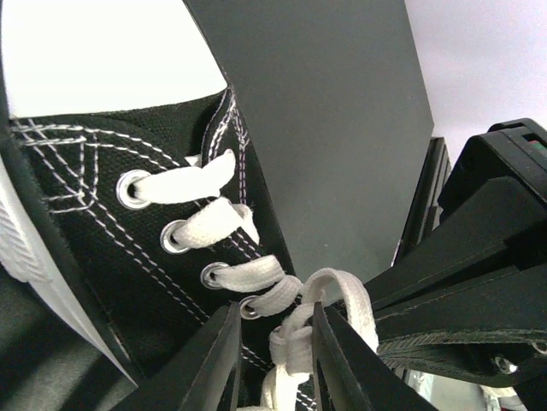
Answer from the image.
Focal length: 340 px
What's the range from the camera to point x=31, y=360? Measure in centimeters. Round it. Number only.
9
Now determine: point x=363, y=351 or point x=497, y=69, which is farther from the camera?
point x=497, y=69
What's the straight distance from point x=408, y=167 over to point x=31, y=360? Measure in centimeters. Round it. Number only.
41
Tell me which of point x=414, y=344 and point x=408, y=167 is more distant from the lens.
point x=408, y=167
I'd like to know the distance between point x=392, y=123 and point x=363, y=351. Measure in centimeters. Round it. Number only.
36
